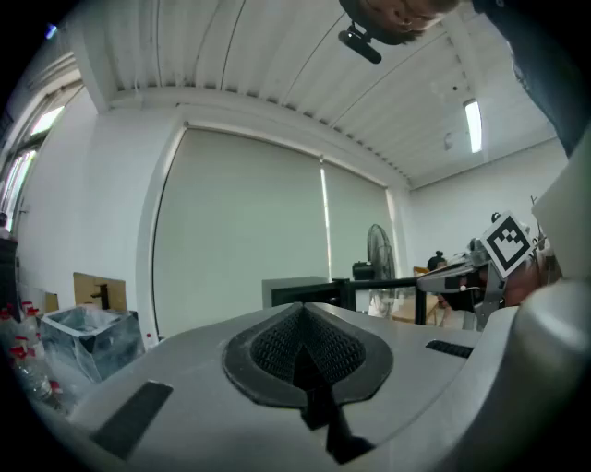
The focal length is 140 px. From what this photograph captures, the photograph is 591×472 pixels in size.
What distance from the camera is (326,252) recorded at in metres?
1.599

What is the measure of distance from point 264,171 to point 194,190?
723 millimetres

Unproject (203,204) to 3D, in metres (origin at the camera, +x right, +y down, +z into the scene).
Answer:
(-0.850, -0.279, 1.090)

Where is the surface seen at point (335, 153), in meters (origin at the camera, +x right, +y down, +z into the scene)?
(0.520, -1.167, 1.784)

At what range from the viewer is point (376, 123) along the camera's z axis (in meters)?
1.461

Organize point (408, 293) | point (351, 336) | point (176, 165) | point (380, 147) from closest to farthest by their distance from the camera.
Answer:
point (351, 336) < point (408, 293) < point (176, 165) < point (380, 147)

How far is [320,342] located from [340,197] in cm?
193.7

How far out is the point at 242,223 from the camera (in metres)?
1.224

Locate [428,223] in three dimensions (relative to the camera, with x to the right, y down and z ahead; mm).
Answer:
(2771, -253, 2343)

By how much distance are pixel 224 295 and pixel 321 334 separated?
125.9cm

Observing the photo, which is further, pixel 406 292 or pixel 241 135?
pixel 241 135

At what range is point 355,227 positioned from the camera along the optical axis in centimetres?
190.1

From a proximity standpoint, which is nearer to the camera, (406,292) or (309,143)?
(406,292)

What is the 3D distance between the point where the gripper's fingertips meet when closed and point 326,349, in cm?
4.2

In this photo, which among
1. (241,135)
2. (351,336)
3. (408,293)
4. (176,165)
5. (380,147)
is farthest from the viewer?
(380,147)

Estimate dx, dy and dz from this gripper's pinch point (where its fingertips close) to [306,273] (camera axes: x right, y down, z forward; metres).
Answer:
(0.067, 0.350, 1.333)

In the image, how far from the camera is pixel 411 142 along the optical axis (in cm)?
163.0

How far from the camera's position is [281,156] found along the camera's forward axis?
1519 mm

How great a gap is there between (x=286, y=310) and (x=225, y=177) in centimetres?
144.9

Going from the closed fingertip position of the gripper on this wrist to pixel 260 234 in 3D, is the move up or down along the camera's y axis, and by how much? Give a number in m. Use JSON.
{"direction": "up", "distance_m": 0.061}

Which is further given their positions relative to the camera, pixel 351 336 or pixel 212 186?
pixel 212 186

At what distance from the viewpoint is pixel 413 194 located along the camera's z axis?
2668 mm

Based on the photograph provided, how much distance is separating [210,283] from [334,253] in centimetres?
134.8

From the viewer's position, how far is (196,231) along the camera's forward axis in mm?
1036

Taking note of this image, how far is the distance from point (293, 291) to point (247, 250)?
2.538ft

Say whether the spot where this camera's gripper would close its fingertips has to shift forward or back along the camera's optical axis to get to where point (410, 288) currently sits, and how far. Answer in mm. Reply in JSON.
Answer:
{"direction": "forward", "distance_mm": 429}

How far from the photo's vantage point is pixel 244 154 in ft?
4.327
